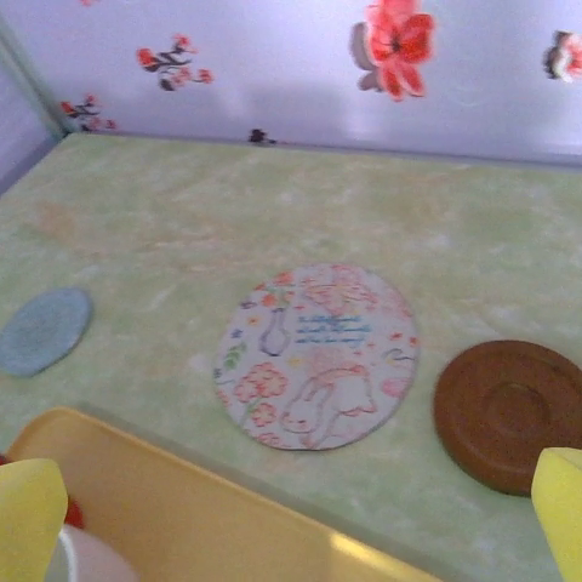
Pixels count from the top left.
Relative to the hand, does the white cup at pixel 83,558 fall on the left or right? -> It's left for the white cup at pixel 83,558.
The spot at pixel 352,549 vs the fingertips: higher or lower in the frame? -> In the frame, the spot at pixel 352,549 appears lower than the fingertips.
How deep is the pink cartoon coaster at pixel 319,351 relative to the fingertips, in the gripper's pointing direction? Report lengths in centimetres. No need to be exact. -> I'd say 27 centimetres.
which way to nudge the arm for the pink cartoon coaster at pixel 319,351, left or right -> For the pink cartoon coaster at pixel 319,351, it's right.
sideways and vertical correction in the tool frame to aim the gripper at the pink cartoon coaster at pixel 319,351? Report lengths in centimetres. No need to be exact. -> The sideways and vertical offset from the gripper's axis to the pink cartoon coaster at pixel 319,351 is 2 centimetres right and 14 centimetres down.
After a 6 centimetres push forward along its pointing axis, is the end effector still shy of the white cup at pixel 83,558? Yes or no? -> Yes.
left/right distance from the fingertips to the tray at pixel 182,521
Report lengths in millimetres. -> Just about 78 millimetres left.
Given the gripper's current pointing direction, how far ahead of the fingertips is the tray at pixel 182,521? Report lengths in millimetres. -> Looks like 164 millimetres.
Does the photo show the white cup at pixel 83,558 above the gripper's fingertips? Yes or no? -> No.
